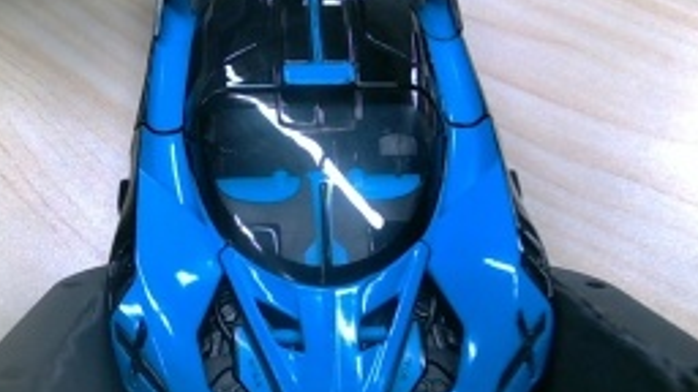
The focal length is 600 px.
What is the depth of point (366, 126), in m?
0.085
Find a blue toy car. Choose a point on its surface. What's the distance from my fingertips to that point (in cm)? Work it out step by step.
Where the fingertips would meet: at (318, 303), depth ≈ 11.2 cm
Blue toy car: at (331, 270), depth ≈ 7.8 cm
Ahead = object depth - fingertip depth = 7.8 - 11.2 = -3.4 cm
Right of the fingertips ≈ -0.1 cm
Down from the fingertips ≈ -0.6 cm
Total distance = √(ahead² + right² + down²) = √((-3.4)² + (-0.1)² + (-0.6)²) = 3.5 cm
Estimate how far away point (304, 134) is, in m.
0.084
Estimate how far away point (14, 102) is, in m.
0.139
